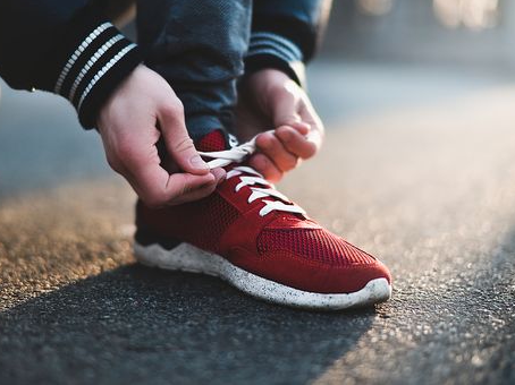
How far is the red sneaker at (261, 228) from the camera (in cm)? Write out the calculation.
Opposite edges: (136, 202), (391, 278)
Actual size parallel to the image plane ≈ 28.1 cm
Apparent size = √((391 - 136)² + (278 - 202)²) = 266 px
Focal length ≈ 680 px
Distance = focal length × actual size / apparent size = 680 × 28.1 / 266 = 71.8 cm
